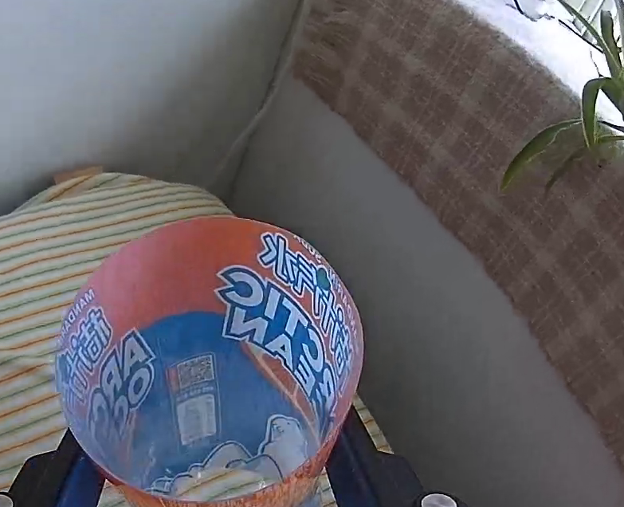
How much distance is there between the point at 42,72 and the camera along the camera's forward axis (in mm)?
282

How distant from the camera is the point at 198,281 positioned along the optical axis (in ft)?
0.355

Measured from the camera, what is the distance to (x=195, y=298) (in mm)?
109

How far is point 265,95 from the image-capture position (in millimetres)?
438

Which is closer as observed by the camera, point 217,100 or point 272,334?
point 272,334

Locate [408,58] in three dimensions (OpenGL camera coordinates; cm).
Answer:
(7.1, 13.5, -32.1)

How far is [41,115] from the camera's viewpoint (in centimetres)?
30.6

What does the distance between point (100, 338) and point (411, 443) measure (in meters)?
0.354

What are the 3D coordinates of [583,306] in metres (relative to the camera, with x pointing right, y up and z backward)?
(0.172, -0.029, -0.272)

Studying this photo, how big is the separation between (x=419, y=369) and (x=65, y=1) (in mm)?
367

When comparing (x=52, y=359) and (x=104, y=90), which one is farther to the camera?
(x=104, y=90)

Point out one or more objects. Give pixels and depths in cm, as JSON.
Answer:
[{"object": "orange-and-blue plastic cup", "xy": [212, 377], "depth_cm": 11.7}, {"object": "checked blanket", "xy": [586, 233], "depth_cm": 26.3}]

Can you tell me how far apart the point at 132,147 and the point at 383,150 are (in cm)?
20.5

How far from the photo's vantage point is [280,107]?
1.408ft

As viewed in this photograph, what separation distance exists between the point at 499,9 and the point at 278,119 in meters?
0.221

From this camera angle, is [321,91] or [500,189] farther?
[321,91]

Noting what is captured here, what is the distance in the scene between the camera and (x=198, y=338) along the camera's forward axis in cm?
11.2

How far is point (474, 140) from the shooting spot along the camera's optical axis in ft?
1.000
